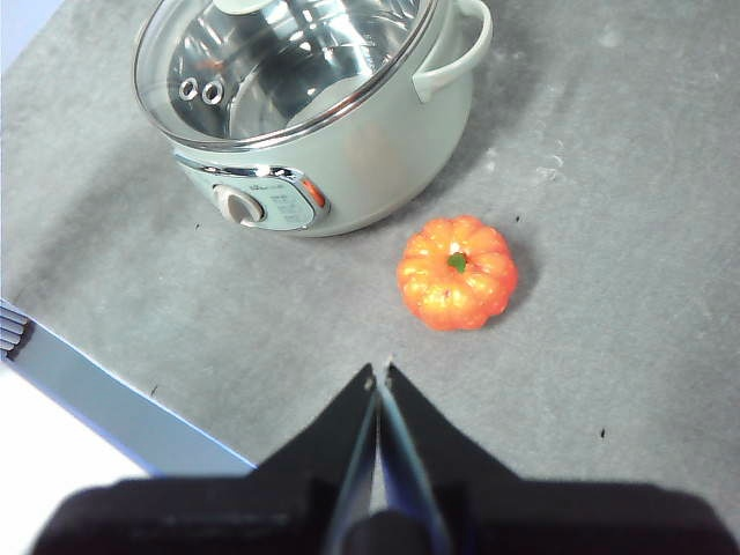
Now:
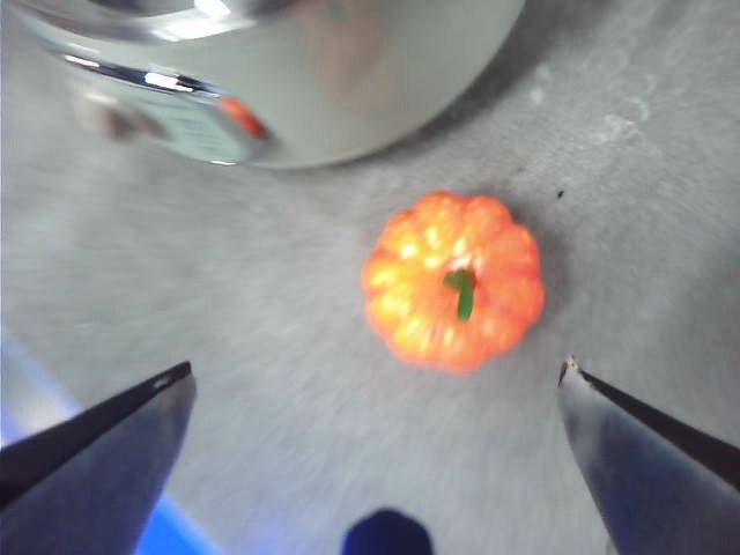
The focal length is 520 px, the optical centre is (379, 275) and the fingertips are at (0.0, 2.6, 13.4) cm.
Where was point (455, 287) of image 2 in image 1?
[454, 264]
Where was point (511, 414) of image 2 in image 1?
[516, 359]
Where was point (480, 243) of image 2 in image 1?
[465, 237]
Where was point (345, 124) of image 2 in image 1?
[370, 192]
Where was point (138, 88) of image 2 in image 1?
[249, 179]
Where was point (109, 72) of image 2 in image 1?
[232, 172]
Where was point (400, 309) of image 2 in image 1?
[423, 286]
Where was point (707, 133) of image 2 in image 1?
[601, 165]
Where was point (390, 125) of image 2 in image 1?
[398, 190]
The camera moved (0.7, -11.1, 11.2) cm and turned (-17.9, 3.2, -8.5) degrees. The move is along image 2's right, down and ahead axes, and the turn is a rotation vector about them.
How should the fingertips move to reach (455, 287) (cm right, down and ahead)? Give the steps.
Match in image 1: (454, 264)
Lens distortion: small
With the camera's turn undone = (454, 264) rotated by (17.9, -3.2, 8.5) degrees = (441, 106)
Parallax in y = 106 - 287 = -181 px
Pixels from centre = 106 - 275 = -169 px
Depth = (focal length · move down - pixels from centre · move ahead) / parallax = (520 · (-11.1) - (-169) · 11.2) / (-181) = (-5772 - (-1892.8)) / (-181) = -3879.2 / (-181) = 21.4 cm
Right of the camera = (x - centre x) · depth / focal length = (455 - 379) · 21.4 / 520 = 3.1 cm
Down from the camera = (y - centre y) · depth / focal length = (287 - 275) · 21.4 / 520 = 0.5 cm
From the fingertips = (right, down, depth) - fingertips = (3.1, 0.5, 21.4) - (0.0, 2.6, 13.4) = (3.1, -2.1, 8.0) cm
Between the fingers? no
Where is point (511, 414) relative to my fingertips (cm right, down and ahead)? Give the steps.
Match in image 1: (516, 359)
Lens distortion: small
With the camera's turn undone = (516, 359) rotated by (17.9, -3.2, 8.5) degrees = (483, 213)
Parallax in y = 213 - 414 = -201 px
Pixels from centre = 213 - 275 = -62 px
Depth = (focal length · move down - pixels from centre · move ahead) / parallax = (520 · (-11.1) - (-62) · 11.2) / (-201) = (-5772 - (-694.4)) / (-201) = -5077.6 / (-201) = 25.3 cm
Right of the camera = (x - centre x) · depth / focal length = (511 - 379) · 25.3 / 520 = 6.4 cm
Down from the camera = (y - centre y) · depth / focal length = (414 - 275) · 25.3 / 520 = 6.8 cm
From the fingertips = (right, down, depth) - fingertips = (6.4, 6.8, 25.3) - (0.0, 2.6, 13.4) = (6.4, 4.2, 11.9) cm
Between the fingers? no
